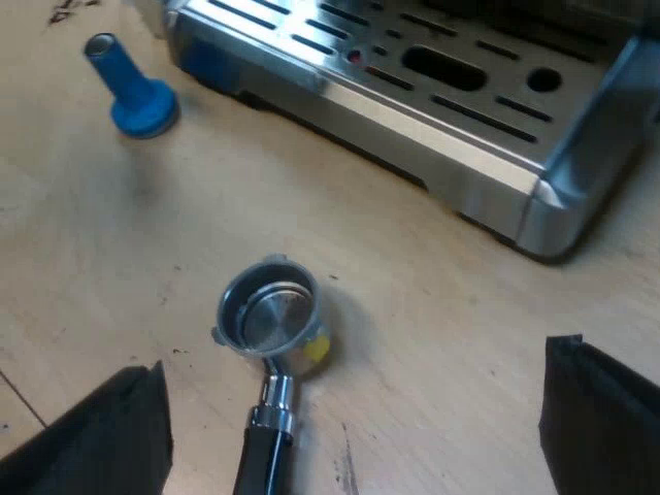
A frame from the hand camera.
Operator: Which of point 138,258 and point 31,165 is the camera farther from?
Robot: Point 31,165.
Operator: When you look at this picture and think about how far things are from the camera, which would you say is nearer, point 625,477 or point 208,269?
Robot: Point 625,477.
Operator: Can you see the wooden table? Answer yes or no.
Robot: Yes.
Operator: Estimate the camera's range to the espresso machine at 433,113. No need to be exact. If it isn't there, say 'NOT_FOUND'.
Robot: 360 millimetres.
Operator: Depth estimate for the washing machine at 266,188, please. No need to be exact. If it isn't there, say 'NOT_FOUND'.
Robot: NOT_FOUND
